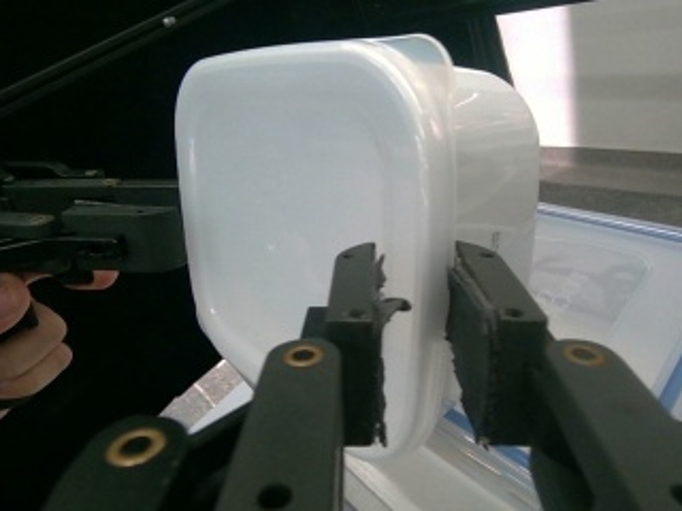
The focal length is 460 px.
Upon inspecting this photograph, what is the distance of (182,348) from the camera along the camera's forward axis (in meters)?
1.358

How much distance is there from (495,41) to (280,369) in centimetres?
175.4

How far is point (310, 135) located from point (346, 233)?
3.2cm

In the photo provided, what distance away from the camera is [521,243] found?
16.1cm

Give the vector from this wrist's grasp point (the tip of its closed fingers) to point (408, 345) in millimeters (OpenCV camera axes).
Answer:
(-1, 16, 0)

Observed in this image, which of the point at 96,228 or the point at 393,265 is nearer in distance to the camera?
the point at 393,265

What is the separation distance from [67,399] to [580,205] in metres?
1.637

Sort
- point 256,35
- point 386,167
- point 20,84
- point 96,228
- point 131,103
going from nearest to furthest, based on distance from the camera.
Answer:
1. point 386,167
2. point 96,228
3. point 20,84
4. point 131,103
5. point 256,35

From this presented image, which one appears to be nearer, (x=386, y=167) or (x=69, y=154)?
(x=386, y=167)

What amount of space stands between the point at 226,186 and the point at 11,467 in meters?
1.310

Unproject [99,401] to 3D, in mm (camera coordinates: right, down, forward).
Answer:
(-624, 379, 1244)

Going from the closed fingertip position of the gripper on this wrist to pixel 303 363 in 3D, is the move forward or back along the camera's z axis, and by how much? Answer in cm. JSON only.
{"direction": "back", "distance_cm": 4.4}

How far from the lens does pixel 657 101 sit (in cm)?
137.5

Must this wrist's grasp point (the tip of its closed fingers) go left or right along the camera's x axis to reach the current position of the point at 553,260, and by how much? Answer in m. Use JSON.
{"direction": "right", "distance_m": 0.078}

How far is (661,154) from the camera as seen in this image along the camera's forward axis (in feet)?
4.851

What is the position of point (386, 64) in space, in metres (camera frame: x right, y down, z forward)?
(0.011, -0.043, 0.104)

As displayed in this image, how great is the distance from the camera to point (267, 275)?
0.594 ft

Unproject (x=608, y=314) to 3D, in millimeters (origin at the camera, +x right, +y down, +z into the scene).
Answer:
(102, 22, 169)

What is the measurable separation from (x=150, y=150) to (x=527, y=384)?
1.130 m

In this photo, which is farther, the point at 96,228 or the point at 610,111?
the point at 610,111

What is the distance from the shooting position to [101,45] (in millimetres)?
955

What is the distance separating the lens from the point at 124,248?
17.4 centimetres

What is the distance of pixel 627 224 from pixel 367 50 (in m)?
0.152

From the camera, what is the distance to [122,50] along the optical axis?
0.977m

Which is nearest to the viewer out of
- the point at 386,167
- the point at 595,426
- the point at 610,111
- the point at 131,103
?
the point at 595,426

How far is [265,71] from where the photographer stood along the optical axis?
15.1cm

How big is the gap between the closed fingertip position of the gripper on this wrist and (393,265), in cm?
0.6
